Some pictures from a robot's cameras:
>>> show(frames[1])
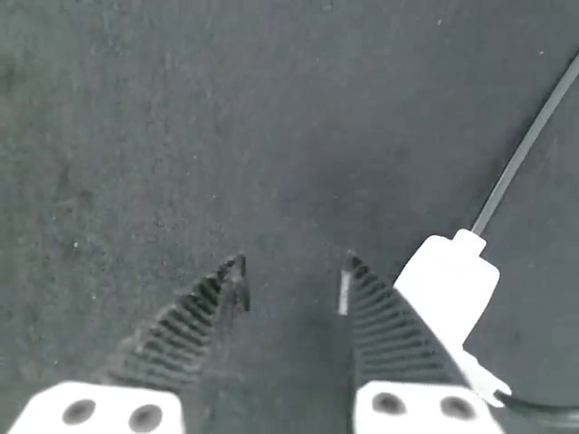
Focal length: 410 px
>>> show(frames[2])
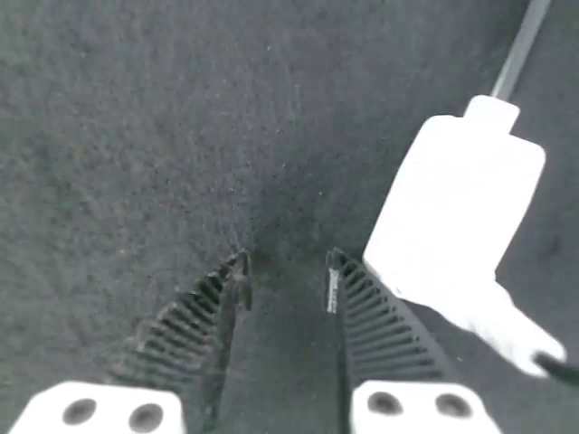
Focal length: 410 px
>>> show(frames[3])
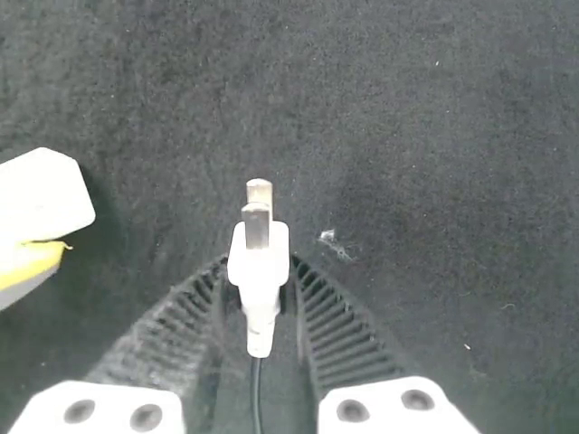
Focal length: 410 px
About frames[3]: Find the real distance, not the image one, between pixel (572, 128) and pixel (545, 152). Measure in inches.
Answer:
0.7 inches
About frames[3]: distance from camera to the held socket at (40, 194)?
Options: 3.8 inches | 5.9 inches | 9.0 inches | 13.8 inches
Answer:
5.9 inches
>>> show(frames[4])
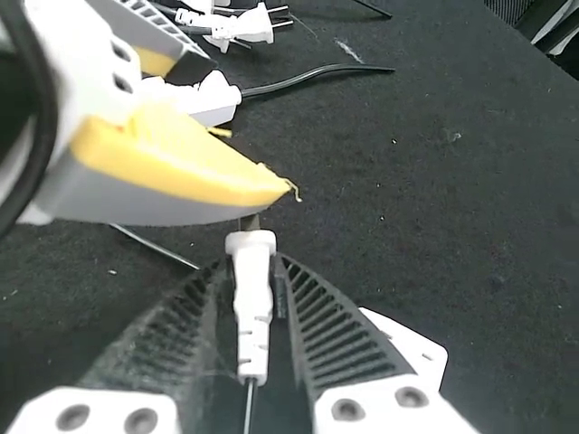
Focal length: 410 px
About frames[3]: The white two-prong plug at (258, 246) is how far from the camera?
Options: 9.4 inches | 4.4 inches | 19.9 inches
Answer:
4.4 inches
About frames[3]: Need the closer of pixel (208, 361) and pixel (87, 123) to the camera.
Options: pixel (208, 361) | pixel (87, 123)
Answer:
pixel (208, 361)
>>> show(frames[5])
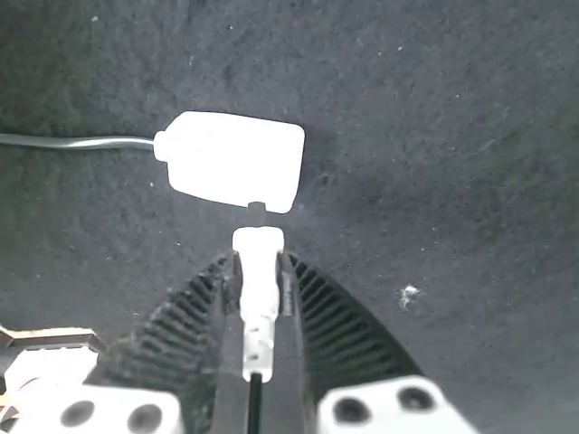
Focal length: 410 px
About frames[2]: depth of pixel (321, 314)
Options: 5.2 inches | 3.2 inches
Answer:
5.2 inches
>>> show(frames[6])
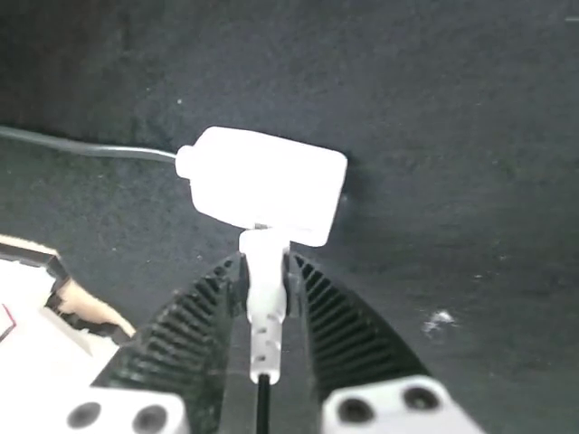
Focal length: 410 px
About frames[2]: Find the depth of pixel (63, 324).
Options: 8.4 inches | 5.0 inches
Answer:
5.0 inches
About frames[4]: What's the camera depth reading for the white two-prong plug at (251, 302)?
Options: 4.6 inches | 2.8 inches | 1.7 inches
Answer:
4.6 inches
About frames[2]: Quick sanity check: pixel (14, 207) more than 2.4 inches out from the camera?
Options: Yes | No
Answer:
Yes
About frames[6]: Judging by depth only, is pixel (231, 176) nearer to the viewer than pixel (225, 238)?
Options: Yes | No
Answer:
Yes
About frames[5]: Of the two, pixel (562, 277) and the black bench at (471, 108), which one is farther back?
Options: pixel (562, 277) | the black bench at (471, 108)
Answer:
pixel (562, 277)
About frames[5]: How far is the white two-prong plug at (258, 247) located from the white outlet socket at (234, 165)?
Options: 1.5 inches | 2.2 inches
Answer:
1.5 inches
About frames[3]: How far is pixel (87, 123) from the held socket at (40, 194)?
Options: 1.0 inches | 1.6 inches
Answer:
1.6 inches
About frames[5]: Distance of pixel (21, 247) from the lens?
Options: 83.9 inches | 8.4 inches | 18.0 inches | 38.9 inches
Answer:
8.4 inches
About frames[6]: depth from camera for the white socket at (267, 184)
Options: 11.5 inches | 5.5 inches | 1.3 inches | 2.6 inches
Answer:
5.5 inches
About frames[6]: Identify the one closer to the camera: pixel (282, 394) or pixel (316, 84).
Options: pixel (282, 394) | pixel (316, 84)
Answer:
pixel (316, 84)
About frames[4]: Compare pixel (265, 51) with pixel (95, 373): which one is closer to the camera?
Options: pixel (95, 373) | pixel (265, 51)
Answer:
pixel (95, 373)
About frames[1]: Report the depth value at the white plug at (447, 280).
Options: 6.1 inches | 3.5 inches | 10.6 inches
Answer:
6.1 inches
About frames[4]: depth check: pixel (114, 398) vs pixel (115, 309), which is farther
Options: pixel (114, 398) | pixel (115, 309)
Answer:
pixel (115, 309)
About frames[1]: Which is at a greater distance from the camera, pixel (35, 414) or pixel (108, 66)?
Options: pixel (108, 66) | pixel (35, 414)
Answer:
pixel (108, 66)
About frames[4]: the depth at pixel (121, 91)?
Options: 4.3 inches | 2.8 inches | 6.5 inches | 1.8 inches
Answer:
2.8 inches
